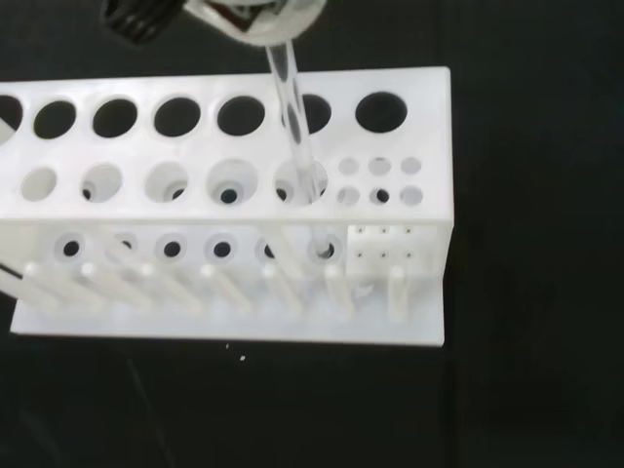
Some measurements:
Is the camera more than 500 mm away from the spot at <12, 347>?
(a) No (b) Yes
(a) No
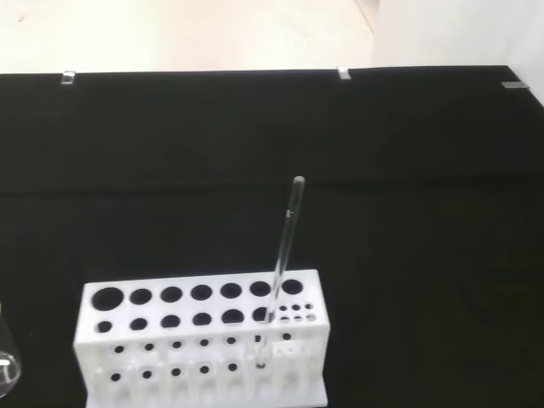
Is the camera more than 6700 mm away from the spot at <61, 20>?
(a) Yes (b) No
(b) No
